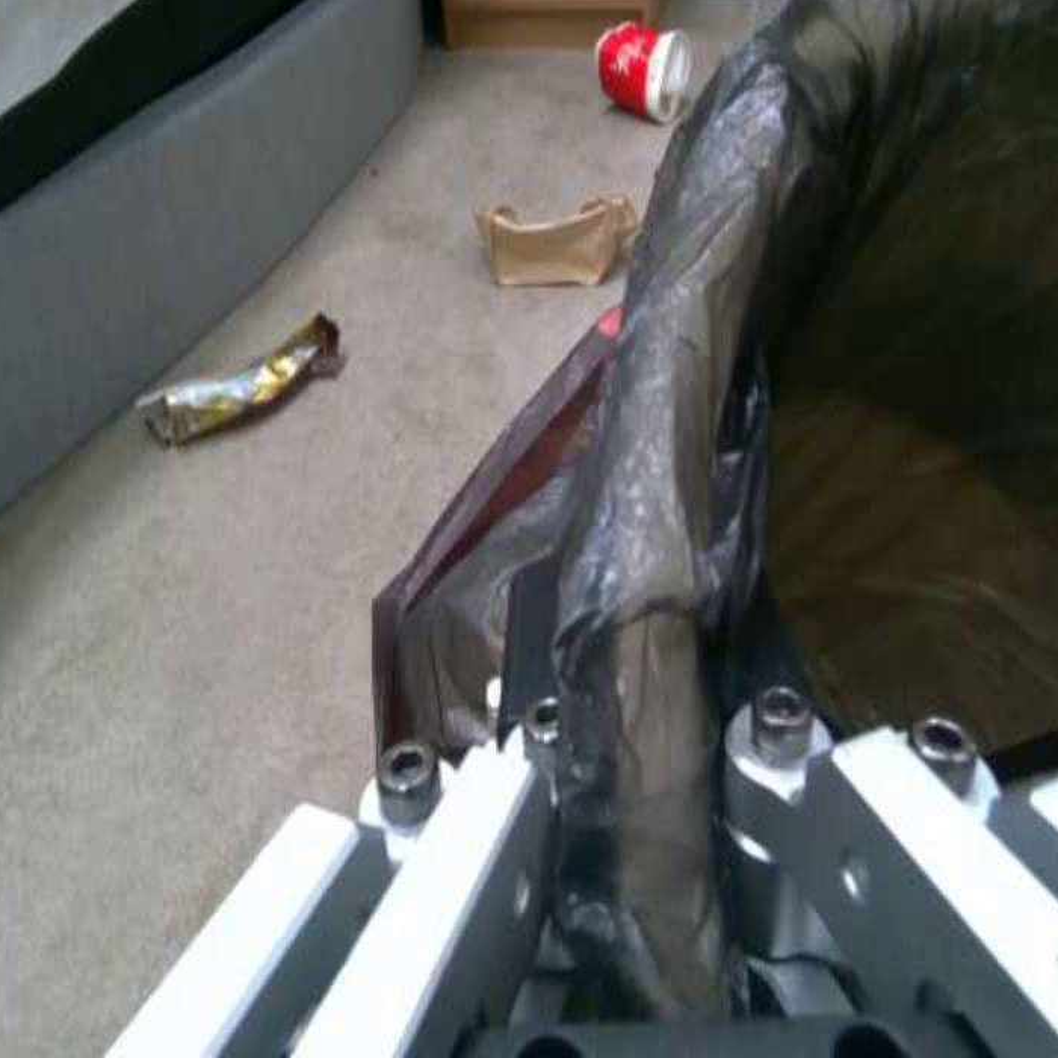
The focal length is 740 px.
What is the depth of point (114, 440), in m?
0.706
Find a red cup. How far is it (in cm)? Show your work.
Location: (646, 65)
Edge pixels: (596, 60), (687, 81)
Apparent span = √((687 - 596)² + (81 - 60)²) = 93 px
Physical span ≈ 13.9 cm
Depth = focal length · physical span / apparent span = 740 · 13.9 / 93 = 110.6 cm
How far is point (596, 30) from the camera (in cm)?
131.4
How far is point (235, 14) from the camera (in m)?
0.794
